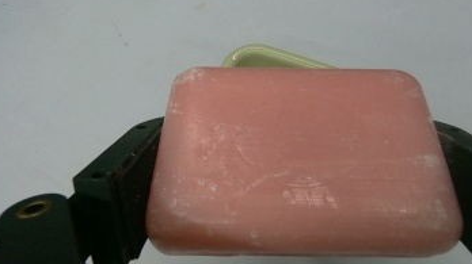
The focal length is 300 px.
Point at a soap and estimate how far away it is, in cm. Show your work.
Pixel: (301, 169)
Opposite edges: (156, 161), (445, 161)
Size in pixels = 445 - 156 = 289 px
Actual size ~ 7.2 cm
Distance from the camera = focal length * actual size / size in pixels = 300 * 7.2 / 289 = 7.5 cm
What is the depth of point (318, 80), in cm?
8.4
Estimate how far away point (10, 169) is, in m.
0.207
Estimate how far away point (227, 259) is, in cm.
16.3
